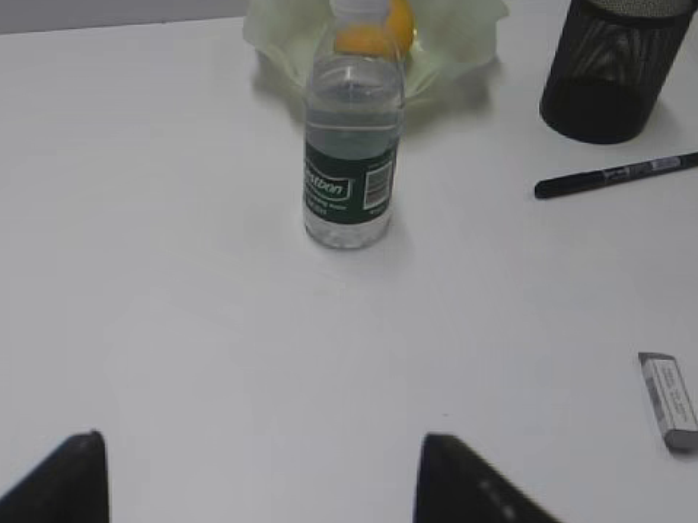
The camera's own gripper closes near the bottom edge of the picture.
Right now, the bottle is 32.0 cm from the gripper tips.
